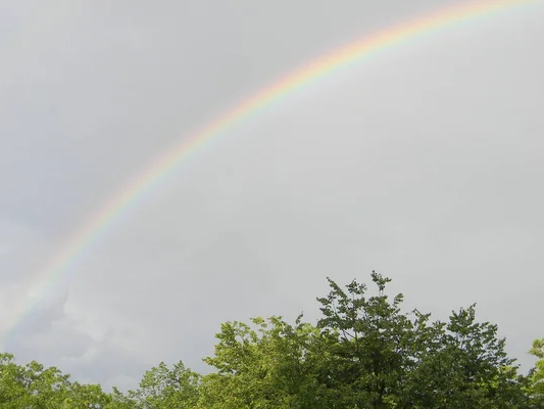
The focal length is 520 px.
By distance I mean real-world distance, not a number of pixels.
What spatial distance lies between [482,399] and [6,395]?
35.3 m

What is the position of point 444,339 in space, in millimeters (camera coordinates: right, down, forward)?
(11192, 8819, 33771)

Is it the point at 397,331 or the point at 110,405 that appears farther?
the point at 110,405

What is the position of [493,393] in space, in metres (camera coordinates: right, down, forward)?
(13.45, 11.48, 31.62)

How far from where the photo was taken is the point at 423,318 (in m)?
33.1

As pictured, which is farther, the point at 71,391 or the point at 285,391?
the point at 71,391

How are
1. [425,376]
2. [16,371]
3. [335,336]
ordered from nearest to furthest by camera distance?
[425,376]
[335,336]
[16,371]

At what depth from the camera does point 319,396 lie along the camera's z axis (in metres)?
29.1

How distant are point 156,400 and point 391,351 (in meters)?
30.1

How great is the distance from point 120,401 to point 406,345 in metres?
33.6

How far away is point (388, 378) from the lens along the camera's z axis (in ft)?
91.9

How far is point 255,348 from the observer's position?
115 feet

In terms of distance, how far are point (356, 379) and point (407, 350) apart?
3.66m

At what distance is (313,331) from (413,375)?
821cm

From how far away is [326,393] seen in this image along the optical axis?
28339 millimetres

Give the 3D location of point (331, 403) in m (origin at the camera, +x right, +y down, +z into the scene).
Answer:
(3.29, 11.08, 28.93)

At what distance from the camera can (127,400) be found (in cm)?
5262

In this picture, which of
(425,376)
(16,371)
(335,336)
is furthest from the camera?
(16,371)

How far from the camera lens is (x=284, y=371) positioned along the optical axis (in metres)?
30.5

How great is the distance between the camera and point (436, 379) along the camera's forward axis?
92.3ft

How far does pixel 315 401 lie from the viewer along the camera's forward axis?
28.7 m

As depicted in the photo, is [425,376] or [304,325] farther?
[304,325]

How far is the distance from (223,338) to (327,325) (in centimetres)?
777
